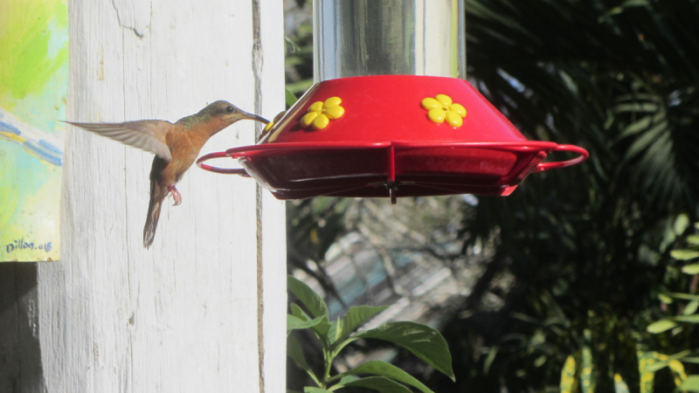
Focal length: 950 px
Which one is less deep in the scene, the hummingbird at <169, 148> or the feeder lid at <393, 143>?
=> The feeder lid
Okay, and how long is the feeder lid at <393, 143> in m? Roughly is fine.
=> Around 0.20m
